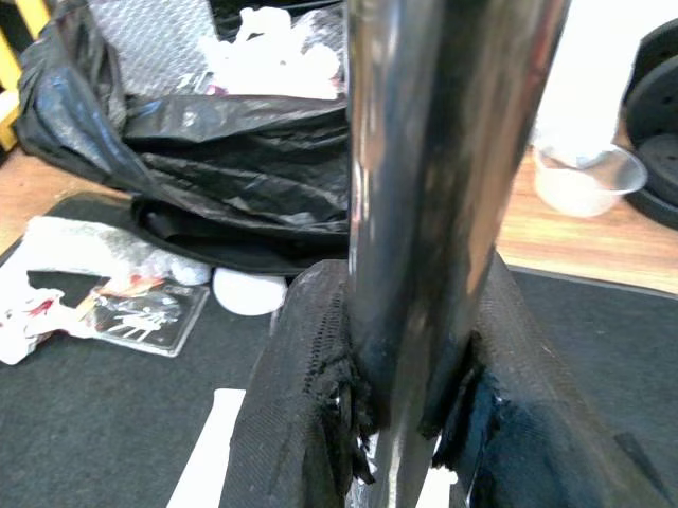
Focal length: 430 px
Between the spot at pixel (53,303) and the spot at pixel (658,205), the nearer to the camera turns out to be the spot at pixel (53,303).
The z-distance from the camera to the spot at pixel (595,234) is 64.9 centimetres.
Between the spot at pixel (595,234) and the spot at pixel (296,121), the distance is 49.8 centimetres.
